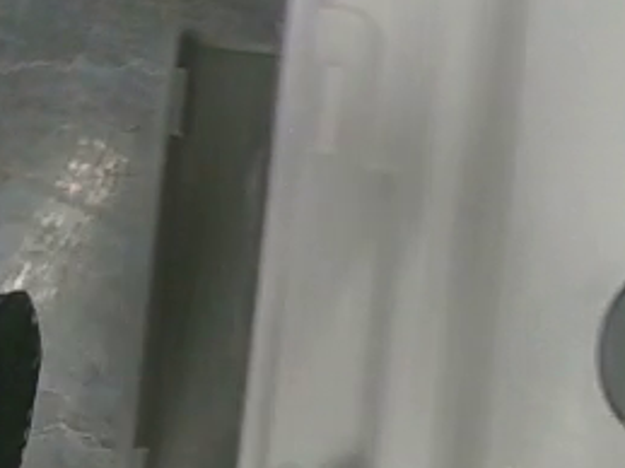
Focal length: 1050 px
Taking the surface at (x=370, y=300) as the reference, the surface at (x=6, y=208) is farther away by 152 millimetres.
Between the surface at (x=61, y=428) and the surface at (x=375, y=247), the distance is 187 millimetres.
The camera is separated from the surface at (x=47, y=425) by 328 millimetres.
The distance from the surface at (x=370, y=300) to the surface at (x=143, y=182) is 171 millimetres.
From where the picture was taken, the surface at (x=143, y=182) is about 330 millimetres away.
